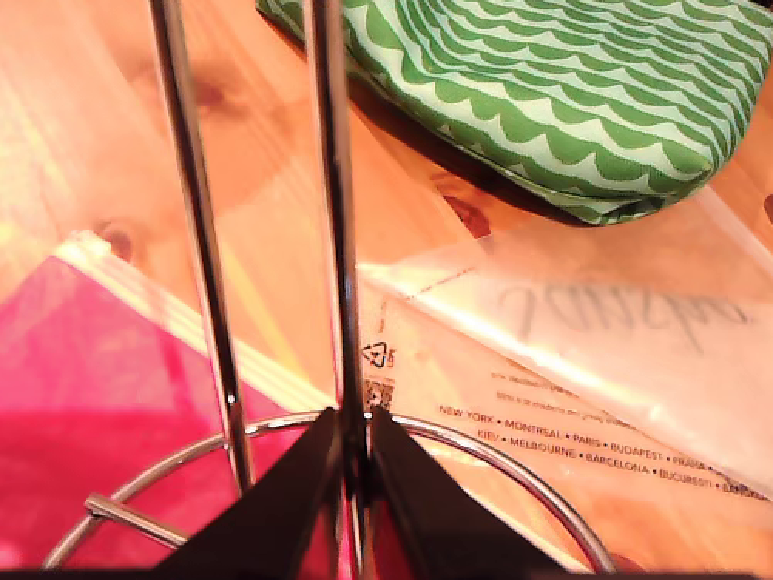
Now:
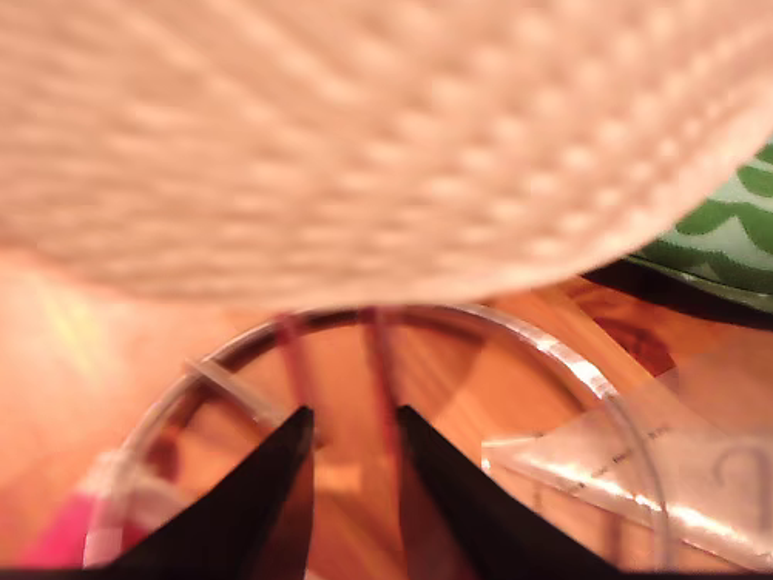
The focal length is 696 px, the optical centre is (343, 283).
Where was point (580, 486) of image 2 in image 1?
[412, 297]
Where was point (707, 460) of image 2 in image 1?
[496, 292]
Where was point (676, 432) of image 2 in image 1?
[480, 273]
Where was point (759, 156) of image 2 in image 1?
[569, 95]
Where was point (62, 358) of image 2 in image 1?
[40, 160]
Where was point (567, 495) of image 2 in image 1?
[402, 303]
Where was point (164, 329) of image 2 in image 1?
[124, 151]
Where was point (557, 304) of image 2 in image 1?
[421, 181]
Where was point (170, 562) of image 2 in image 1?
on the gripper
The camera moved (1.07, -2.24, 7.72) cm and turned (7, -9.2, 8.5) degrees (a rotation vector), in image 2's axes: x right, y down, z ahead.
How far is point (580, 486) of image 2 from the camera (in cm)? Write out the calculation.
Match in image 1: (412, 297)
Lens distortion: small
Corrected for the turn = (412, 297) rotated by (-7, 9.2, -8.5) degrees = (536, 365)
Parallax in y = 365 - 486 = -121 px
Pixels from centre = 365 - 283 = 82 px
Depth = (focal length * move down - pixels from centre * move ahead) / parallax = (696 * (-2.24) - 82 * 7.72) / (-121) = (-1559.04 - 633.04) / (-121) = -2192.08 / (-121) = 18.1 cm
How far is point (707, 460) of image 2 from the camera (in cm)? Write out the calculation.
Match in image 1: (496, 292)
Lens distortion: small
Corrected for the turn = (496, 292) rotated by (-7, 9.2, -8.5) degrees = (626, 347)
Parallax in y = 347 - 460 = -113 px
Pixels from centre = 347 - 283 = 64 px
Depth = (focal length * move down - pixels from centre * move ahead) / parallax = (696 * (-2.24) - 64 * 7.72) / (-113) = (-1559.04 - 494.08) / (-113) = -2053.12 / (-113) = 18.2 cm
